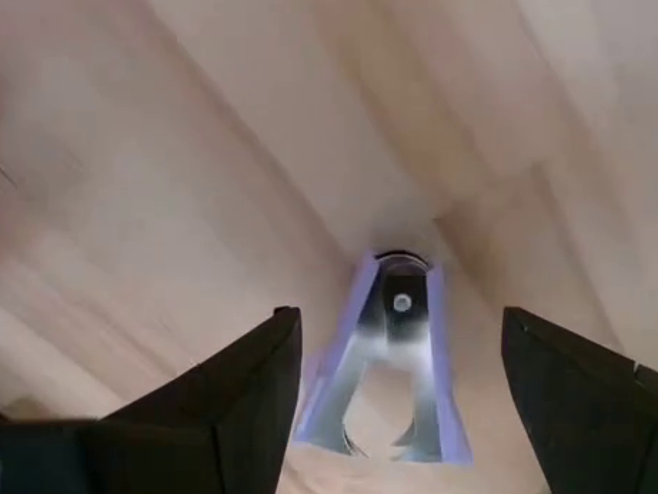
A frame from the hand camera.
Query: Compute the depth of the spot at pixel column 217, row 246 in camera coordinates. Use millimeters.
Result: 117 millimeters
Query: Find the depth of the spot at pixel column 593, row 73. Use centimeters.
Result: 8.6 centimeters
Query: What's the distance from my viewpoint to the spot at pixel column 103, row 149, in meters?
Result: 0.108 meters
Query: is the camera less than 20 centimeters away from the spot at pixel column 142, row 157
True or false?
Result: true
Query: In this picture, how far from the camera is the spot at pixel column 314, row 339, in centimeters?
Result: 12.8 centimeters
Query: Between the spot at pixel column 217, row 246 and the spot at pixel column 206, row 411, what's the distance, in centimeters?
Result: 6.0 centimeters
